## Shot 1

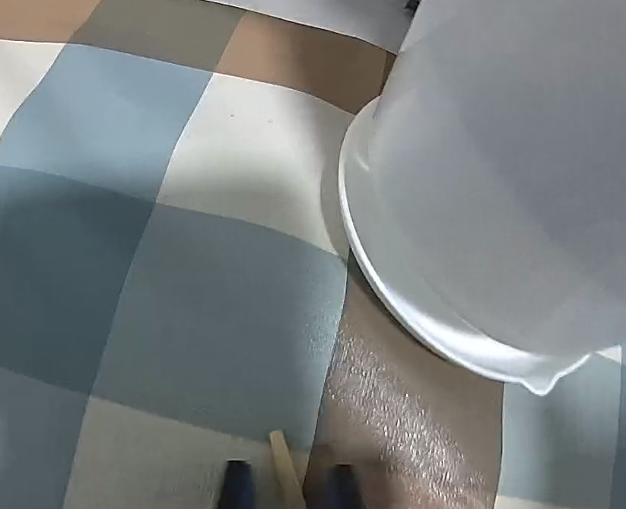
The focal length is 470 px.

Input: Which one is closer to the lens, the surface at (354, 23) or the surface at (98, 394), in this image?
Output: Going with the surface at (98, 394).
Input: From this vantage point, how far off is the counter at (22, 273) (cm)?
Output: Somewhere near 12.1 cm.
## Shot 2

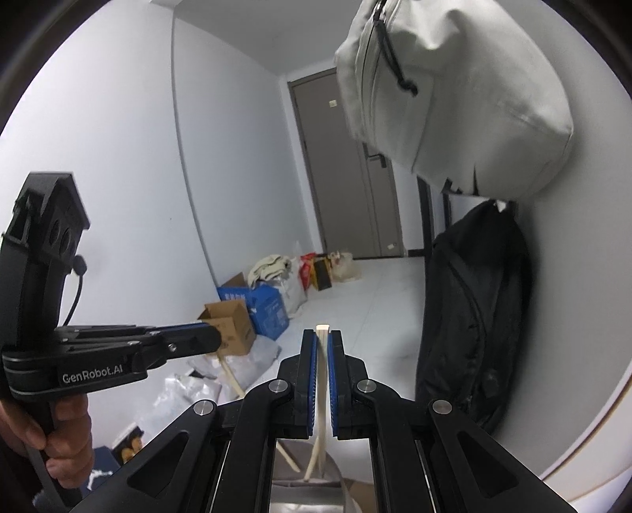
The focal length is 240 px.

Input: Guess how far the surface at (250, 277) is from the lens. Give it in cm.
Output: Approximately 148.0 cm.
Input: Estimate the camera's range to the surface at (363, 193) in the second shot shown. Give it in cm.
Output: 222.2 cm.
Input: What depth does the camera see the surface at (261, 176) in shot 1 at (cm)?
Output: Approximately 15.3 cm.
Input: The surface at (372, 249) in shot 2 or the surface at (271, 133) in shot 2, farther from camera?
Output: The surface at (372, 249) in shot 2 is further away.
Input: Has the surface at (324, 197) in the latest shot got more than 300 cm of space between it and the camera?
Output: no
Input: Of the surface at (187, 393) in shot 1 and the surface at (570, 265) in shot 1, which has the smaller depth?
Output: That would be the surface at (570, 265) in shot 1.
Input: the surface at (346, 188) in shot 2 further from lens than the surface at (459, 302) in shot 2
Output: yes
